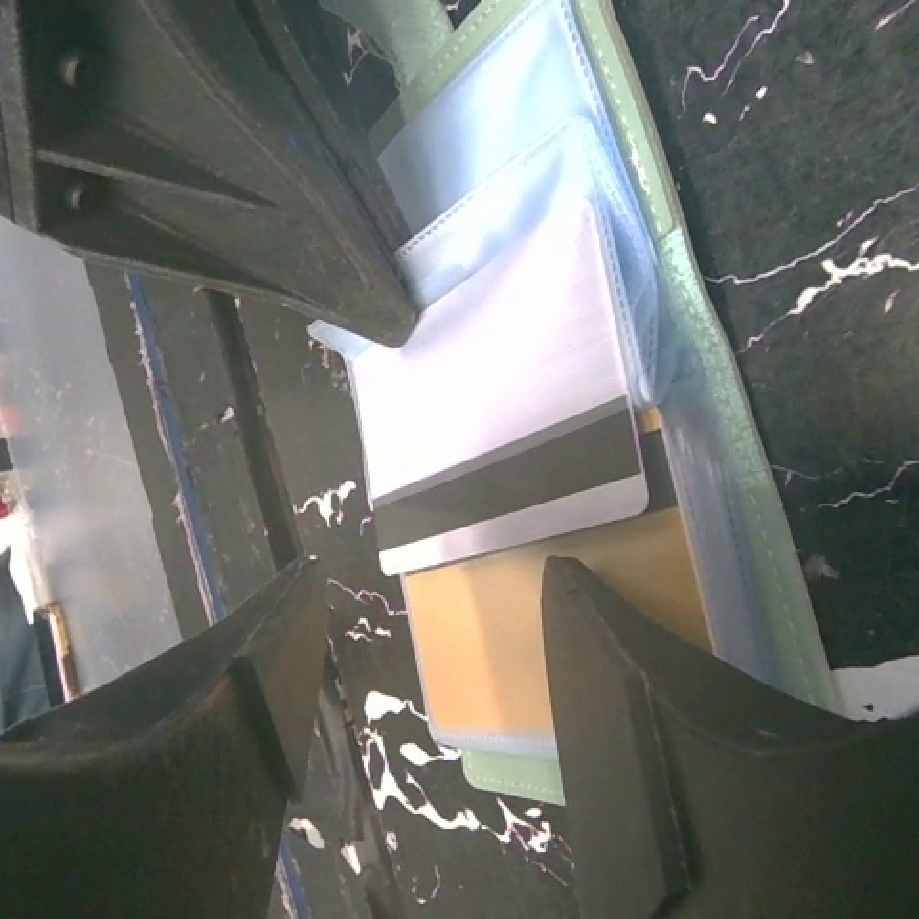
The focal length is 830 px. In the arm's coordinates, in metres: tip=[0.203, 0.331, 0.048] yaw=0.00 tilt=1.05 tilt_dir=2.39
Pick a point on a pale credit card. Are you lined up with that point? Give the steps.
Pale credit card: pixel (504, 383)
Where the gripper would land if lowered vertically: (510, 552)
Gap right in the picture ≈ -0.005 m
Gap up in the picture ≈ 0.032 m
Picture right, in the arm's axes = (cos(yaw), sin(yaw)) = (cos(0.00), sin(0.00)) = (1.000, 0.000)
Picture up, in the arm's axes = (-sin(yaw), cos(yaw)) = (0.000, 1.000)
Move = gap right × picture right + gap up × picture up = -0.005 × (1.000, 0.000) + 0.032 × (0.000, 1.000) = (-0.005, 0.032) m
New position = tip + move = (0.203, 0.331) + (-0.005, 0.032) = (0.198, 0.363) m
Distance to move = √((-0.005)² + 0.032²) = 0.032 m
Lined up (within 0.02 m)? 0.032 ≥ 0.02, so no
